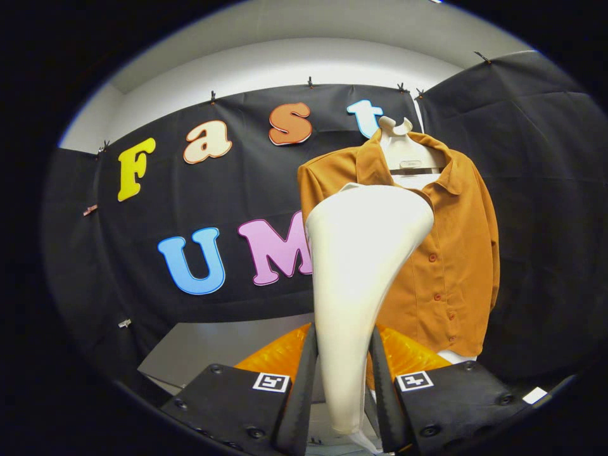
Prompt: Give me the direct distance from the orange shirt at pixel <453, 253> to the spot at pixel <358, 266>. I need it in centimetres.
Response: 33.6

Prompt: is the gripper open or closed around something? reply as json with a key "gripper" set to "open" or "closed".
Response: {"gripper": "closed"}

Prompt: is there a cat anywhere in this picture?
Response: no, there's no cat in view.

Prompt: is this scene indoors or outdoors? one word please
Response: indoors

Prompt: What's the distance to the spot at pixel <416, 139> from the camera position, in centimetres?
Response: 36.5

